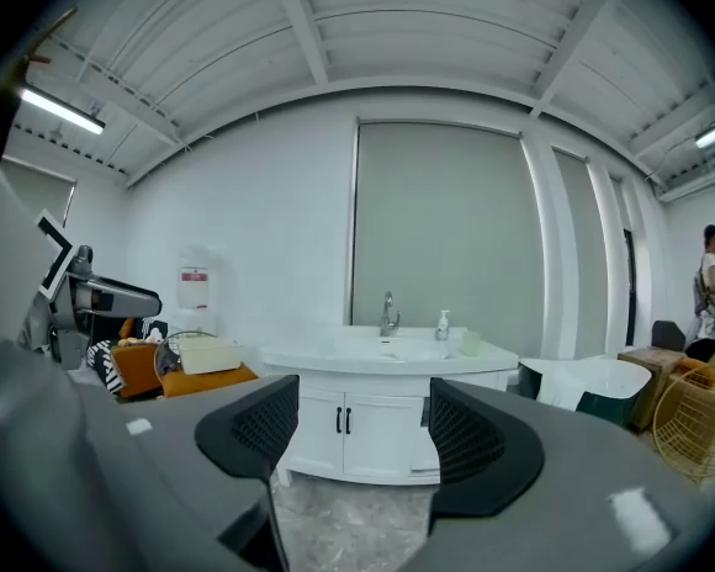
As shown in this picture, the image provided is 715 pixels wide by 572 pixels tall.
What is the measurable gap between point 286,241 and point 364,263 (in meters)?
0.555

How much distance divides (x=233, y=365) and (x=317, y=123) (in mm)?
1866

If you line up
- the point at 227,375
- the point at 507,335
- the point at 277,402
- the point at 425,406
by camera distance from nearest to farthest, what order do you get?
1. the point at 277,402
2. the point at 425,406
3. the point at 227,375
4. the point at 507,335

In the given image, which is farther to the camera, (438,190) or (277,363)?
(438,190)

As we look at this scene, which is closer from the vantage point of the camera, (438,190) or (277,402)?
(277,402)

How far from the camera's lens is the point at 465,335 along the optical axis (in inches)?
28.73

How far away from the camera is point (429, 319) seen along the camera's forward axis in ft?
3.921

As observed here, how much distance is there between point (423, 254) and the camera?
122.0 centimetres

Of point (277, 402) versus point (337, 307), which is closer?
point (277, 402)

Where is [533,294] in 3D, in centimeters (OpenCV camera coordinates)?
(133.7, 5.7, 108.3)

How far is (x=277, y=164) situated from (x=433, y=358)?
1666 mm

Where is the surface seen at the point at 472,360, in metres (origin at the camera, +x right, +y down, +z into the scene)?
(0.417, 0.271, 0.577)

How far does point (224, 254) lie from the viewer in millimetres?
1300

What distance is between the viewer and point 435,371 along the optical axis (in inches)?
23.04

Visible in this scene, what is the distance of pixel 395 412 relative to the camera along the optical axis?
1.987 feet

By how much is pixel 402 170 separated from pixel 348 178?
44.3 cm

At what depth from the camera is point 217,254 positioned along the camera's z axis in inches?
50.56

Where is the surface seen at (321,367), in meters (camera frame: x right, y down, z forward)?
(-0.131, 0.292, 0.624)

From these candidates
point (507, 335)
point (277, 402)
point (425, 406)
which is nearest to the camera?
point (277, 402)

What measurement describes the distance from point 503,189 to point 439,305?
109.5 cm

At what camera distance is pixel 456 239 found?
3.906 feet

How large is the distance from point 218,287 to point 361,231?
120.7 cm

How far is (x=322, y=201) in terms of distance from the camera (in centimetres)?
118.4
